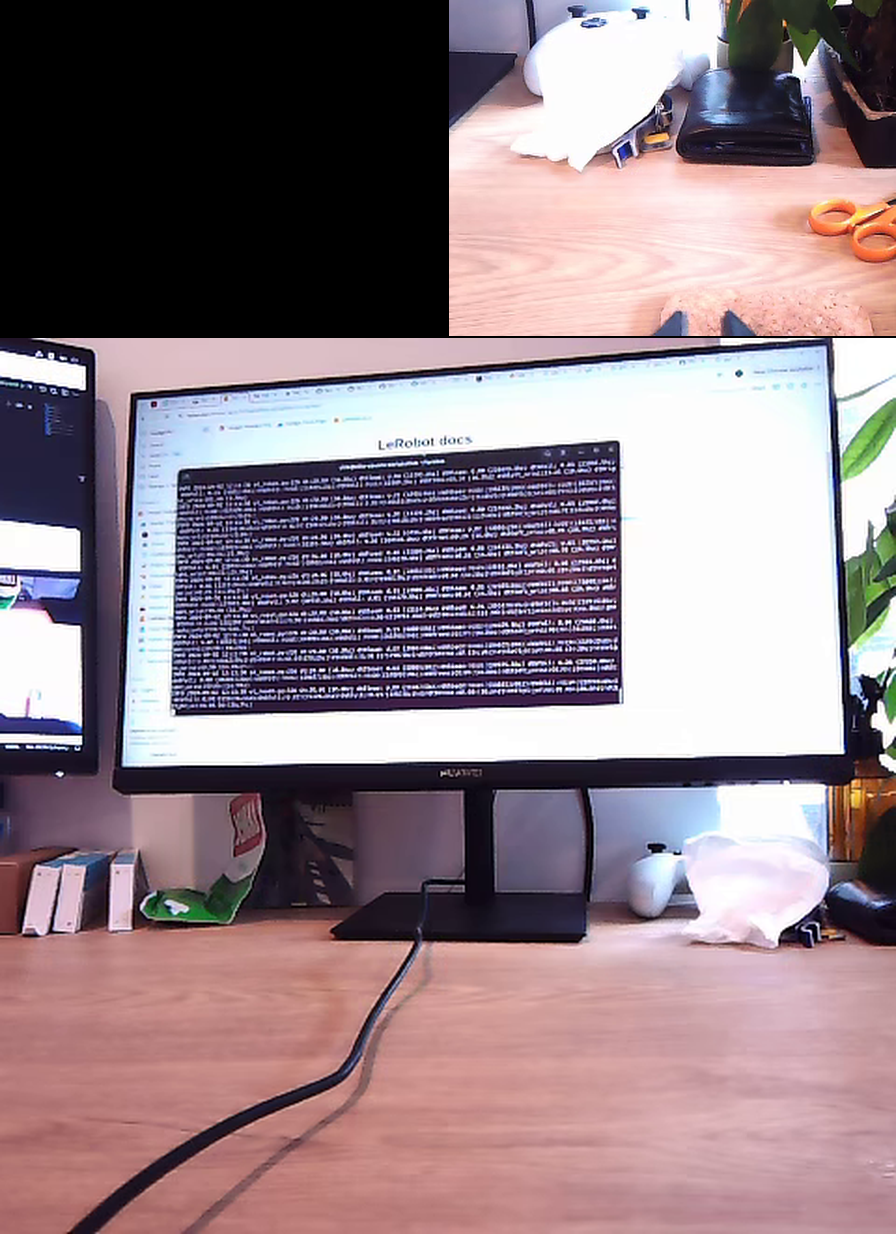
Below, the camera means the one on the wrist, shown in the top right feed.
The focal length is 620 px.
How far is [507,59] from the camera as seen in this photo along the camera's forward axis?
599 mm

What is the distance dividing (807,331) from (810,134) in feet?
0.577

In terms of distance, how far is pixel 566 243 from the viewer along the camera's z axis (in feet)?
1.188

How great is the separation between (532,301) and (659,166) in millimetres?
145

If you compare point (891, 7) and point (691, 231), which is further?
point (891, 7)

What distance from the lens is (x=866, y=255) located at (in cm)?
32.9

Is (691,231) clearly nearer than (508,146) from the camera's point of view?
Yes

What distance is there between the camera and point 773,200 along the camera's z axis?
387 mm

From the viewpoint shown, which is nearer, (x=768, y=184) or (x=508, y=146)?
(x=768, y=184)

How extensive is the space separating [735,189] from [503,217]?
0.147m

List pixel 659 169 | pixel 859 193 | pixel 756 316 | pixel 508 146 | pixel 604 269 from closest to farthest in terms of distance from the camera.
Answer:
pixel 756 316 → pixel 604 269 → pixel 859 193 → pixel 659 169 → pixel 508 146

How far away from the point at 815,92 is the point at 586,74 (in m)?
0.193

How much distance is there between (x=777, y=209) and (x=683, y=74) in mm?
181

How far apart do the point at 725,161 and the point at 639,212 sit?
0.078 meters

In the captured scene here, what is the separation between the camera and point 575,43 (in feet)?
1.555

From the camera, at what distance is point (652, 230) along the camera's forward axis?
0.368 metres

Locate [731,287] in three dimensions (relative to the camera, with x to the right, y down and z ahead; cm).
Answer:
(3.1, 6.3, 32.1)

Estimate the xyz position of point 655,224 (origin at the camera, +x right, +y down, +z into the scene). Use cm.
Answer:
(-1.0, 3.4, 37.3)

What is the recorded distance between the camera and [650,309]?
0.311 metres

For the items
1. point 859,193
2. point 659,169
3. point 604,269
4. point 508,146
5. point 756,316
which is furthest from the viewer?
point 508,146

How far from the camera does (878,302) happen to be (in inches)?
11.99

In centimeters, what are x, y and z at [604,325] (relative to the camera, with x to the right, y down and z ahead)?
(-3.4, 7.8, 30.4)

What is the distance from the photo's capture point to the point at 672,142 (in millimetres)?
458
